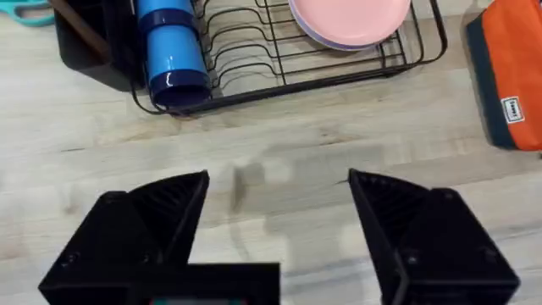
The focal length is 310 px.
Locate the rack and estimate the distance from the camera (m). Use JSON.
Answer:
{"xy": [330, 59], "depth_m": 0.481}

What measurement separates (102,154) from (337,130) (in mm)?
344

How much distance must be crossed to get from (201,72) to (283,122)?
14.2 cm

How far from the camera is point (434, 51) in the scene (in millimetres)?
494

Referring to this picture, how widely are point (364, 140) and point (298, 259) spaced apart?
20.2 cm

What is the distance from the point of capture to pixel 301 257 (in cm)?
44.4

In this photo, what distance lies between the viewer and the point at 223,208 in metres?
0.444

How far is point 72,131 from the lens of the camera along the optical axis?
44.2cm

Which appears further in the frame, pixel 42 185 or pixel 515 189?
pixel 515 189

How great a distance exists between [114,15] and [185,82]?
4.14 inches

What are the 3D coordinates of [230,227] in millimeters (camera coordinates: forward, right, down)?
(442, -63, 113)

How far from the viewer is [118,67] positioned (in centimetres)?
34.4

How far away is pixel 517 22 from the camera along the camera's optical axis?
1.404ft

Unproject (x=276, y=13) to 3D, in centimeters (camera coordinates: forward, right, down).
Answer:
(48.0, 0.3, -20.8)

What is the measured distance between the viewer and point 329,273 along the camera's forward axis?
0.444 meters

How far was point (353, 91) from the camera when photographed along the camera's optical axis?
0.477 m

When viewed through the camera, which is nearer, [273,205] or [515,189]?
[273,205]
